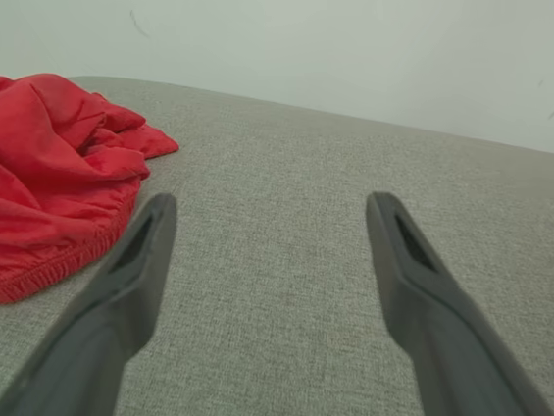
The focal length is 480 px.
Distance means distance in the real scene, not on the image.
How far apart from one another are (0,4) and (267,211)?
55.2 centimetres

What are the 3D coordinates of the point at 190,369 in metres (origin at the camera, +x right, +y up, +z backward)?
(-0.037, -0.068, -0.209)

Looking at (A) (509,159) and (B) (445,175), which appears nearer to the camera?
(B) (445,175)

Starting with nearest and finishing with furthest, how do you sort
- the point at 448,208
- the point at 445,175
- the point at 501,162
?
1. the point at 448,208
2. the point at 445,175
3. the point at 501,162

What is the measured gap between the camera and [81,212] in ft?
0.748

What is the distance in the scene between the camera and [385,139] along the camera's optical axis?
1.358 feet

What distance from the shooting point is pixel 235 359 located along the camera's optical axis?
0.704 feet

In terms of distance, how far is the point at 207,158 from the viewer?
1.117 feet

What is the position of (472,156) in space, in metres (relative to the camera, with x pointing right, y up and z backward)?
(0.166, 0.045, -0.413)

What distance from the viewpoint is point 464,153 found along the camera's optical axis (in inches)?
16.29

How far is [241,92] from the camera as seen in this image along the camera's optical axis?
2.068 feet

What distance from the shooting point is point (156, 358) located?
210mm

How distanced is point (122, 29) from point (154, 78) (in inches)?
2.97

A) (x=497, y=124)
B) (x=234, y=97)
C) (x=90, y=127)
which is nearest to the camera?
(x=90, y=127)

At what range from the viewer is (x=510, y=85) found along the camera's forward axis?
0.592 meters

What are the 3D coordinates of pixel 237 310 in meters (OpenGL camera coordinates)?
(-0.019, -0.048, -0.233)

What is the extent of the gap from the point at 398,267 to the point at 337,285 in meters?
0.172

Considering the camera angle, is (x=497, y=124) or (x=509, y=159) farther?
(x=497, y=124)

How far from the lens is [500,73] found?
586 mm

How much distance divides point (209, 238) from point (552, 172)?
0.311 meters

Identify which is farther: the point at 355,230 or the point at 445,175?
the point at 445,175

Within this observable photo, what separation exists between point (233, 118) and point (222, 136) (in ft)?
0.140

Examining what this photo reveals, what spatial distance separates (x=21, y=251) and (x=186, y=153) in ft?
0.501
